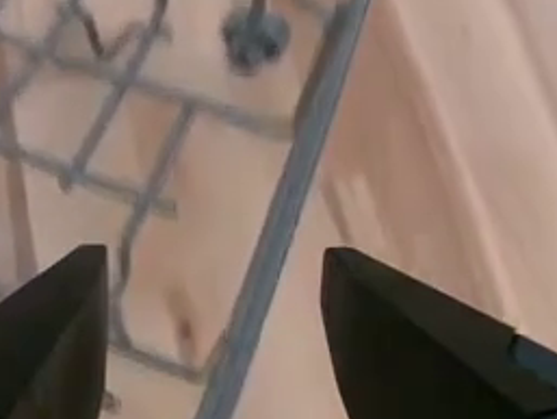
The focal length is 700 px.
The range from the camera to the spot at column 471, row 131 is 31.2 centimeters.
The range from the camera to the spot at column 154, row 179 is 28.1 centimeters.
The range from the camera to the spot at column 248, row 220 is 28.3 centimeters.
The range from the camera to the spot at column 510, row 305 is 29.3 centimeters.
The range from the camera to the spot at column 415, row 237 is 29.4 centimeters.
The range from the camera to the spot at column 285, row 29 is 31.1 centimeters.
